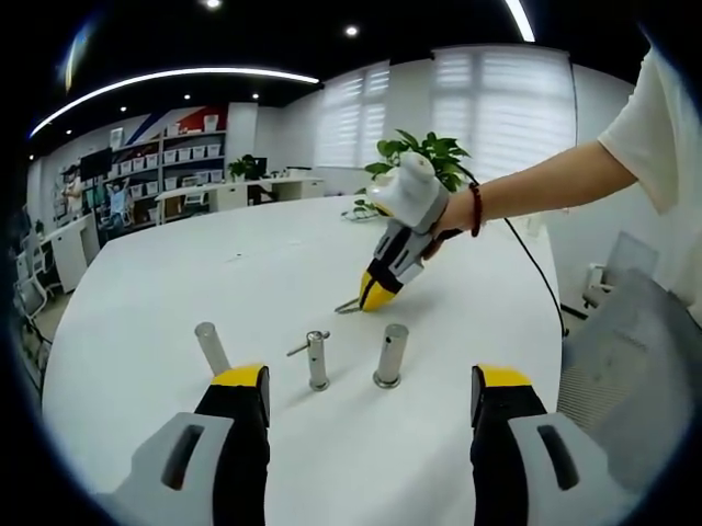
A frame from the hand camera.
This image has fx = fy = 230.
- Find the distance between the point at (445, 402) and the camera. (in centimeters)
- Close to 18.3 centimeters.
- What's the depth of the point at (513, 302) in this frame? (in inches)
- 14.1 inches, roughly.
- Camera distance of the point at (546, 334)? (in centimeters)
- That's 27.0 centimeters.
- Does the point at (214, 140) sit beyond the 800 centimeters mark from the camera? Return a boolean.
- False
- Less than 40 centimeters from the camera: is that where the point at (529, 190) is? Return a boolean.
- True
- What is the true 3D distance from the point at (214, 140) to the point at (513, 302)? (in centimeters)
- Roughly 561.2 centimeters.
